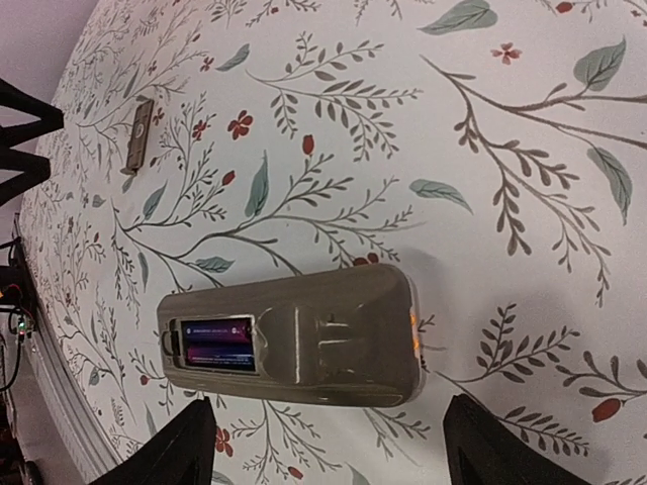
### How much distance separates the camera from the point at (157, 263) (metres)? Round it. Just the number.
0.20

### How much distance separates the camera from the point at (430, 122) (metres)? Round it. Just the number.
0.12

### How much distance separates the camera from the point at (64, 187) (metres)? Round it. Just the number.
0.32

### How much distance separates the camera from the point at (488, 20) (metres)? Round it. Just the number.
0.11

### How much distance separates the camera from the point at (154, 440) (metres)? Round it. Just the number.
0.07

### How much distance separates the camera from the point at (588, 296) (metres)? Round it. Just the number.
0.09

